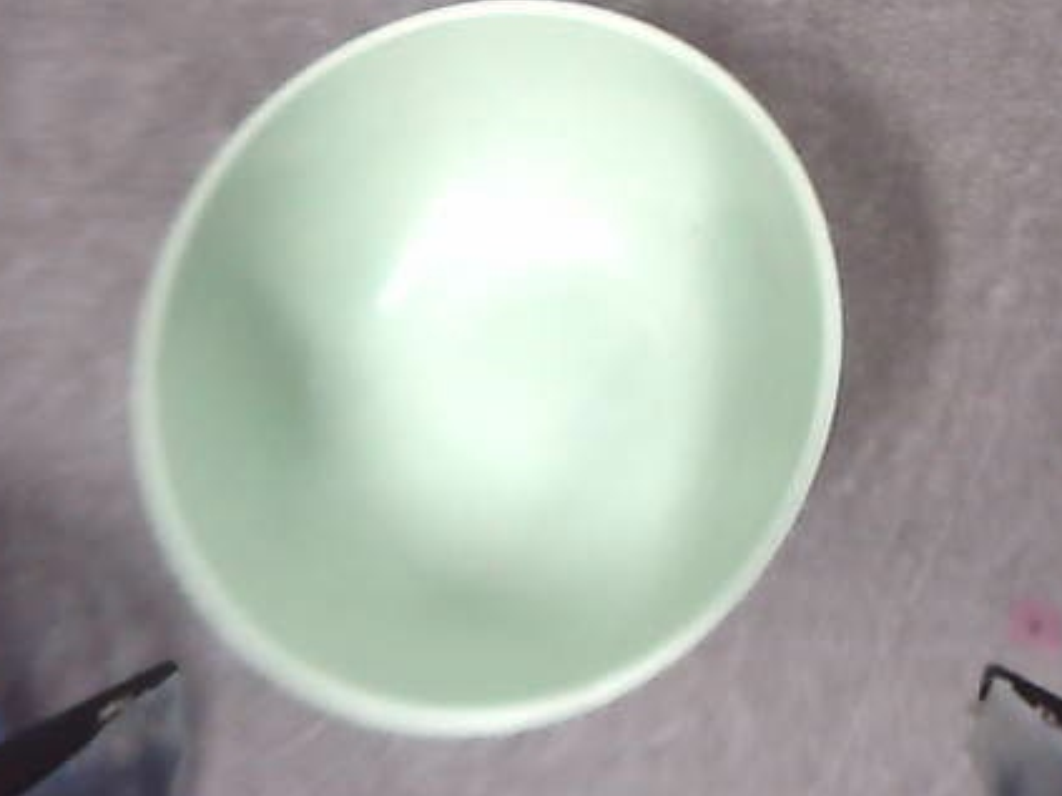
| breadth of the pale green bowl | 13.6 cm |
